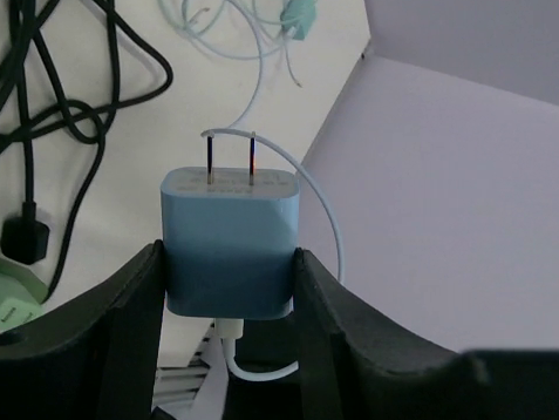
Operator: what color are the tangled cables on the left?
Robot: black
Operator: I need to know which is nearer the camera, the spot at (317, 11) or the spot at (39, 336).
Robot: the spot at (39, 336)
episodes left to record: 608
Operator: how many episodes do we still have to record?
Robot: 608 episodes
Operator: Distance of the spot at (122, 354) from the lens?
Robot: 9.1 cm
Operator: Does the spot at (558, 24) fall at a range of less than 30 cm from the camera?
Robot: no
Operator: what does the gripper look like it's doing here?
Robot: It's holding a charger plug by its sides, probably to move it or plug it in.
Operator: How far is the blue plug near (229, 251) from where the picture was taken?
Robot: 13.5 cm
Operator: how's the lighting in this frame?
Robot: It's fairly dim, with the gripper fingers mostly in dark shadow.
